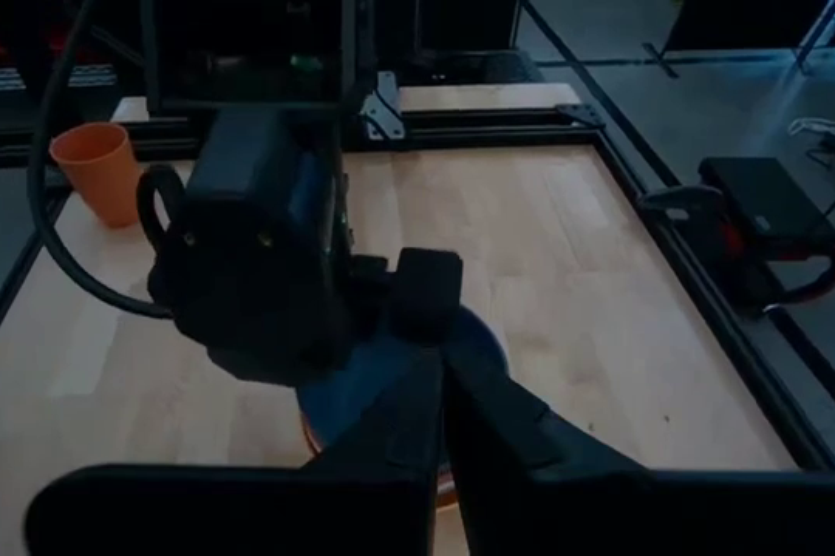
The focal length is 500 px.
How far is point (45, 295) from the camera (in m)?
0.535
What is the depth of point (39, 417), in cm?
44.0
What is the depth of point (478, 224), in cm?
62.3
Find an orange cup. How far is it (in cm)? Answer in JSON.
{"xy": [92, 152], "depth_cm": 57.4}
